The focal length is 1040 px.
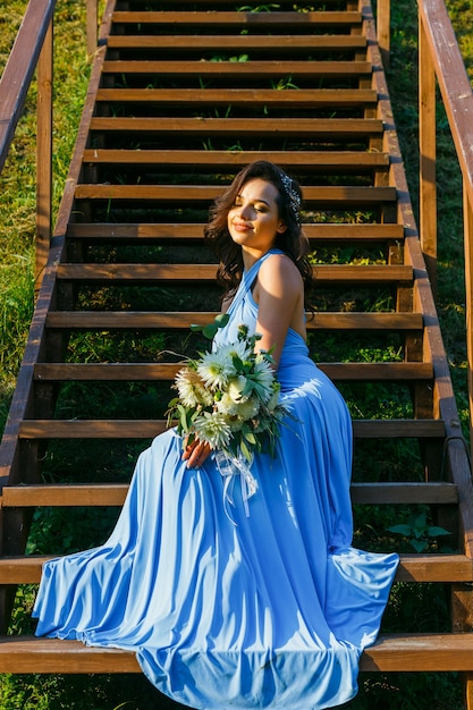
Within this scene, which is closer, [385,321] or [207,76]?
[385,321]

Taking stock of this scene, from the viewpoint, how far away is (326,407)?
3.48 metres

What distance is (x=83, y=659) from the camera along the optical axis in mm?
3062

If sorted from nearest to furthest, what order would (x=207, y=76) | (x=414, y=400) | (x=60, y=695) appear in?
1. (x=60, y=695)
2. (x=414, y=400)
3. (x=207, y=76)

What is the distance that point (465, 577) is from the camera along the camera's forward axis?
3.37 meters

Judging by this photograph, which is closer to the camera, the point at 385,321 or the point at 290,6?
the point at 385,321

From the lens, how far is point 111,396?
486cm

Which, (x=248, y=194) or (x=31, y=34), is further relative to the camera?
(x=31, y=34)

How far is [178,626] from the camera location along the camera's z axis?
3.03 m

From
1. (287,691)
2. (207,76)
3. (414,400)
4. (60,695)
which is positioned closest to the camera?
(287,691)

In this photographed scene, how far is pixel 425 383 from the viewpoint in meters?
4.23

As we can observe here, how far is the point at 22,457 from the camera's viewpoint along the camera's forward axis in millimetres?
3943

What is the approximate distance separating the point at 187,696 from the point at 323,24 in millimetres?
4523

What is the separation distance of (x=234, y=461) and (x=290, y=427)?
0.76 feet

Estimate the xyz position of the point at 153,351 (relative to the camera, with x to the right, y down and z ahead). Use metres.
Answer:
(-0.41, -0.02, 5.10)

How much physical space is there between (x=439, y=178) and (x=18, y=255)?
258cm

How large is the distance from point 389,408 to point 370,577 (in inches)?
67.5

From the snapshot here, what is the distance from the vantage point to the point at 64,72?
7.13 m

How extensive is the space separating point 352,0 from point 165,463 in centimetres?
426

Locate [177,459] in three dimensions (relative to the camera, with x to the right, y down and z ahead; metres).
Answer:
(-0.19, 0.33, 3.26)

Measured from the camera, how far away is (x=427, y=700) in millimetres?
3668

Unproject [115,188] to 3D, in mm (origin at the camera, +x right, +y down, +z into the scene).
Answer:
(-590, -807, 5035)

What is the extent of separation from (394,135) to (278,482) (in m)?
2.67
